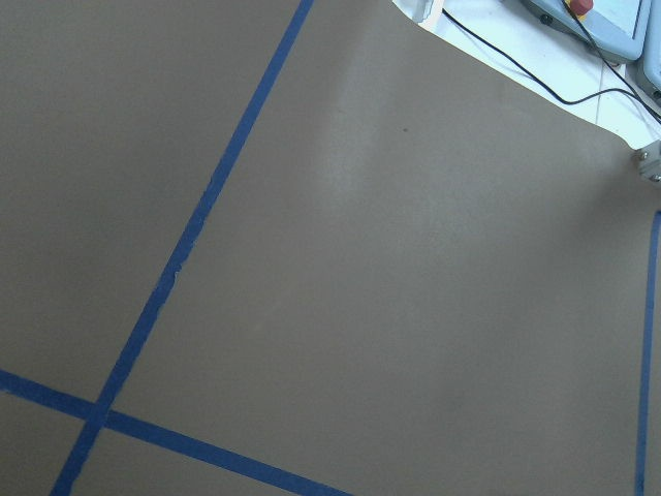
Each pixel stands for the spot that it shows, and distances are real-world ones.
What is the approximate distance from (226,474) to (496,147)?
34.5 cm

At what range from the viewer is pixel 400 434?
1.080 ft

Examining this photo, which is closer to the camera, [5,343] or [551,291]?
[5,343]

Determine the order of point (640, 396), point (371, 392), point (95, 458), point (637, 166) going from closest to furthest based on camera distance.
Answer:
point (95, 458), point (371, 392), point (640, 396), point (637, 166)

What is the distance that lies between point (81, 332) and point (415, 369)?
8.72 inches

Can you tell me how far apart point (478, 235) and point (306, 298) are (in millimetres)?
161

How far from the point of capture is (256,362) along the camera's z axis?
0.312 meters

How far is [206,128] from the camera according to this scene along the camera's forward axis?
34.9 centimetres

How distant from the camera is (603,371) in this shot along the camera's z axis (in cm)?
40.1

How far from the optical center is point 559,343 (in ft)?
1.295

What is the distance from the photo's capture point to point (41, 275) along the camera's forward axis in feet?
0.939

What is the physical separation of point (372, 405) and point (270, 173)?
0.593 ft

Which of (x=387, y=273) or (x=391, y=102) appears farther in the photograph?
(x=391, y=102)

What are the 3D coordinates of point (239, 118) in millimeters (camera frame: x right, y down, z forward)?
(-69, -99, 360)

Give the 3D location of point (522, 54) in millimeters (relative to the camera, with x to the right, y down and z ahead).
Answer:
(260, -267, 652)

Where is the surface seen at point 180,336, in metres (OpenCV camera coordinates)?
(-0.095, 0.054, 0.301)

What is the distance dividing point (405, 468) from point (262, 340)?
0.424 ft

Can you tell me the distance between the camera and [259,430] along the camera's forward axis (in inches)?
11.83

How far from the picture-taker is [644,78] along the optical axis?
0.703m

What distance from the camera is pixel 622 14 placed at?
27.80 inches

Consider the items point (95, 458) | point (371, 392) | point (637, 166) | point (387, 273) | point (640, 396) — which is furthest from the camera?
point (637, 166)

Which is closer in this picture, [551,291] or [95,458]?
[95,458]

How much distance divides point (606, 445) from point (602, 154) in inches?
10.83
